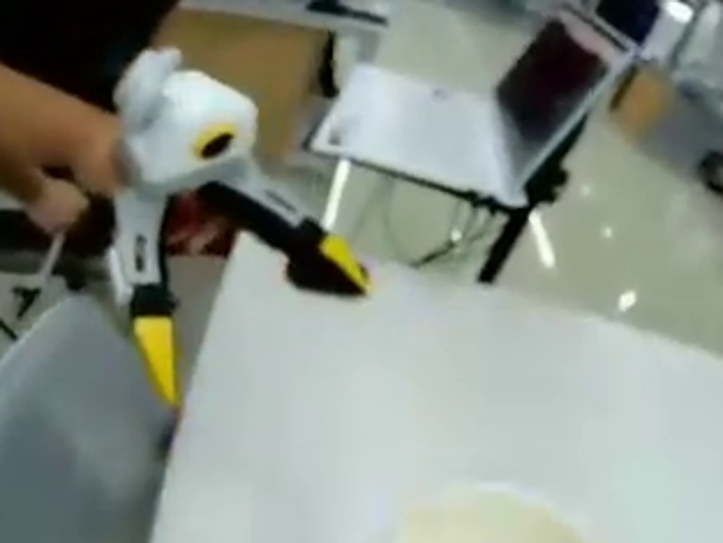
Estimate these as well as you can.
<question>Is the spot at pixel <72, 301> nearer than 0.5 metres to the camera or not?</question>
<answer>yes</answer>
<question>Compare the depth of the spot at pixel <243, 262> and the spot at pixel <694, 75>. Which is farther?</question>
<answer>The more distant is the spot at pixel <694, 75>.</answer>
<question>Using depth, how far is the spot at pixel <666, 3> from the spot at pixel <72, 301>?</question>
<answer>Estimated: 5.958 metres.</answer>
